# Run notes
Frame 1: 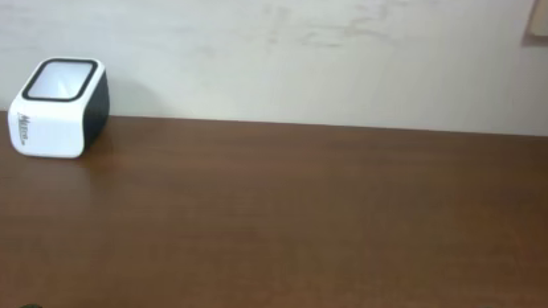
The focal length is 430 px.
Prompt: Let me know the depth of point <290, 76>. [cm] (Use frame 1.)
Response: 61.3 cm

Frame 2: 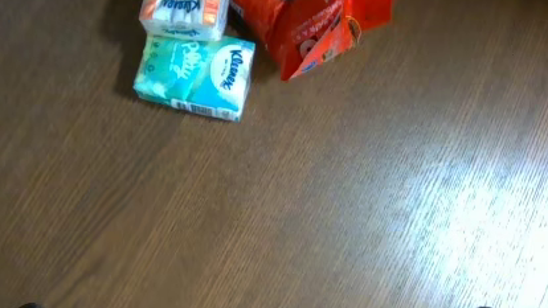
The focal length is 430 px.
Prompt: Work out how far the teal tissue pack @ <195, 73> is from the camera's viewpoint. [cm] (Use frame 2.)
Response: 29.2 cm

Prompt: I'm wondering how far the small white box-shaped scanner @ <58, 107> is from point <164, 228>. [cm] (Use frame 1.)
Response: 21.1 cm

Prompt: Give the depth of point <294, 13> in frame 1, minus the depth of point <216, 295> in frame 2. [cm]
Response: 27.5 cm

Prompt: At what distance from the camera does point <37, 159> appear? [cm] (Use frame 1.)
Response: 49.9 cm

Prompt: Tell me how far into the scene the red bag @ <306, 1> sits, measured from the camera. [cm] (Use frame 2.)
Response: 29.2 cm

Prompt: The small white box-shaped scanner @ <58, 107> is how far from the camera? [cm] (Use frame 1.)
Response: 48.6 cm

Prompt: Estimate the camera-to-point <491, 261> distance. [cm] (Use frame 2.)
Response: 33.5 cm

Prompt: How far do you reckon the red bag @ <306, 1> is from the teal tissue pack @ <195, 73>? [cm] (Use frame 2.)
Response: 8.8 cm

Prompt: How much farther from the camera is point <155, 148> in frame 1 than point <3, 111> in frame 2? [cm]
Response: 23.8 cm

